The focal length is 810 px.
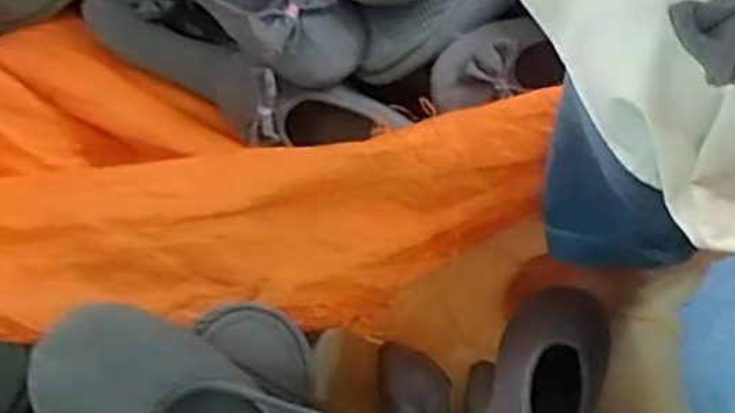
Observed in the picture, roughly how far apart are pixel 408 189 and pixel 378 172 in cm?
2.5

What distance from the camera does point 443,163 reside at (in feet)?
2.05

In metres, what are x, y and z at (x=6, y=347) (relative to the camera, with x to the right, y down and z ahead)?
(-0.244, 0.101, 0.647)

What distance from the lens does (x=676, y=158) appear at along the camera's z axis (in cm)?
38.6

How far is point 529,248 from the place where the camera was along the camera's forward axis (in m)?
0.77

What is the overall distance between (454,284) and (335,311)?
0.17 metres

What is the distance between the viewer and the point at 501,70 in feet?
2.39

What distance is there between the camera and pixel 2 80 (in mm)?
888

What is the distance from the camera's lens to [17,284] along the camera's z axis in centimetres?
68.2

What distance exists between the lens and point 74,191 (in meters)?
0.72

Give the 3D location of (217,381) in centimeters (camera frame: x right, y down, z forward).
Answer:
(-8.7, 10.9, 53.6)

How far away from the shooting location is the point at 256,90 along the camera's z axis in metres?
0.77

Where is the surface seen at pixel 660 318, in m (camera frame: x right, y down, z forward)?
(0.277, 0.107, 0.729)

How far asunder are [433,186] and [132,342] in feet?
0.76

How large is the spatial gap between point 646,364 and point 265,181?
0.38 m

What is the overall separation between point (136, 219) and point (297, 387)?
192 millimetres

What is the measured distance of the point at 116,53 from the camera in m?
0.85

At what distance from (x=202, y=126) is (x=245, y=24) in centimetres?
10.5
